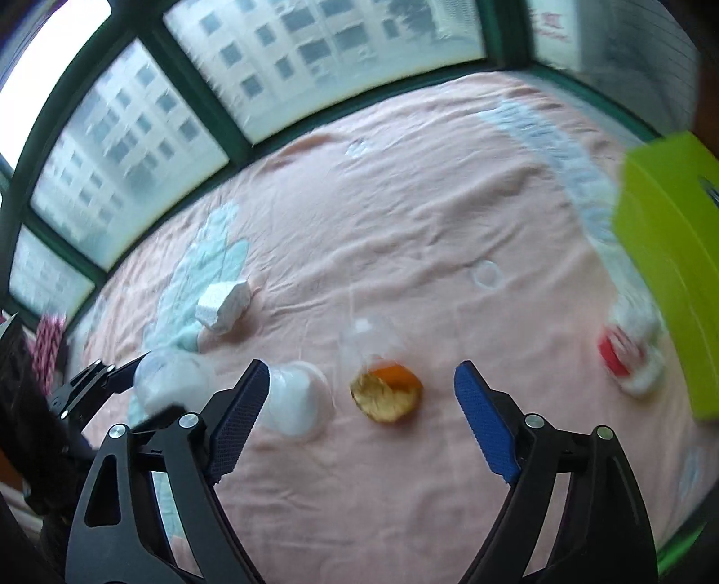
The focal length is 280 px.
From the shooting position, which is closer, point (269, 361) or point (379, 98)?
point (269, 361)

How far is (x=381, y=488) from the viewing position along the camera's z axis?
0.509 ft

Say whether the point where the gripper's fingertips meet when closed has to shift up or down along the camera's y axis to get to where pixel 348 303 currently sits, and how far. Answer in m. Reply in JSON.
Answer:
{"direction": "up", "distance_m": 0.026}

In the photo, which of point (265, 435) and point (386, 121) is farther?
point (386, 121)

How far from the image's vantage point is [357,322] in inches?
9.02

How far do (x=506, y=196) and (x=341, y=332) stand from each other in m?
0.205

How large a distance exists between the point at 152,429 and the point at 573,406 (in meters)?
0.265

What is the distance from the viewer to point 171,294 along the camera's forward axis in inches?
14.48

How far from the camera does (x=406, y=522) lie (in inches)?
5.36

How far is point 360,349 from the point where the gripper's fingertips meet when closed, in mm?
87

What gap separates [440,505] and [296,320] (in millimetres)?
197

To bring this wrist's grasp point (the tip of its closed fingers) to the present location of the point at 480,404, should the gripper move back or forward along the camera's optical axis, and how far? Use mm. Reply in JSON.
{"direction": "back", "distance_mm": 40}

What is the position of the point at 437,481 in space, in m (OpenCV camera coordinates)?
(0.050, 0.126, 0.146)

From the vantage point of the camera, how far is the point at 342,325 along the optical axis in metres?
0.232

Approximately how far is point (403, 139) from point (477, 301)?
0.262 m

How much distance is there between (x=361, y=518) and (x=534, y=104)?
21.68 inches

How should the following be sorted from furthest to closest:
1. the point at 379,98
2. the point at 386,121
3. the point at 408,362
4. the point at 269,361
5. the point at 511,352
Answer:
the point at 379,98, the point at 386,121, the point at 269,361, the point at 408,362, the point at 511,352

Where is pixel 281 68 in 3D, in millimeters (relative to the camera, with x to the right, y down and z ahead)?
(-149, -416, 379)

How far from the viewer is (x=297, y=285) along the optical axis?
0.272 m

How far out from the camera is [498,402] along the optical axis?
81mm

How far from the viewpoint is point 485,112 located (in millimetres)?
321

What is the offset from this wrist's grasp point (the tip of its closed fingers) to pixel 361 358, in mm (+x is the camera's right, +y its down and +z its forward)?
(-1, 16, 82)

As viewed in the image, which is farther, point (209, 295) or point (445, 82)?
point (445, 82)

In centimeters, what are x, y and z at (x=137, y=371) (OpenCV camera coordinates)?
(-15.5, 5.6, 13.9)

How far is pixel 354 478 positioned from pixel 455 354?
0.116 metres

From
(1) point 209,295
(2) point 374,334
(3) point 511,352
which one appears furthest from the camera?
(1) point 209,295

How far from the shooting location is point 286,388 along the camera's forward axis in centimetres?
22.0
